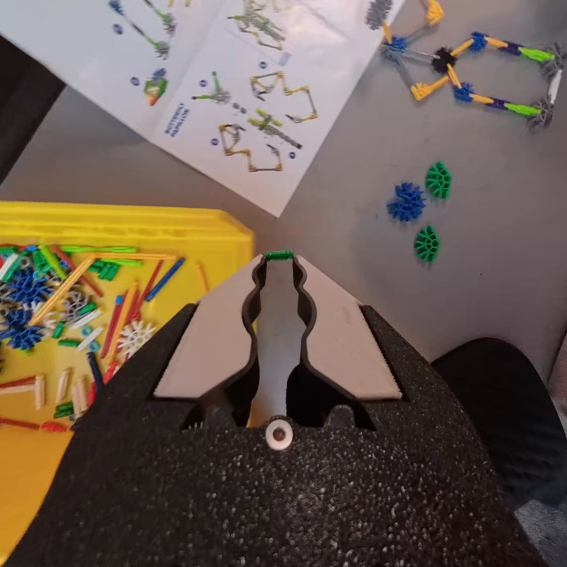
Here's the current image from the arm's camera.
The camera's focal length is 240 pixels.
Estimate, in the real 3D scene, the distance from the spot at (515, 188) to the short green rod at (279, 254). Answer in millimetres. 275
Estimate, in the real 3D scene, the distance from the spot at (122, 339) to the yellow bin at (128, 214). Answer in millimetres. 143
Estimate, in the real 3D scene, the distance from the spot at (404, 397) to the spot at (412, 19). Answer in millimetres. 350
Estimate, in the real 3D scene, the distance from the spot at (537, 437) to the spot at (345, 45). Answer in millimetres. 442
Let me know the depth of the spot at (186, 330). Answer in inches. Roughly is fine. 3
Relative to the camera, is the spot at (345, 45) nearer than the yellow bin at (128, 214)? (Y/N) N
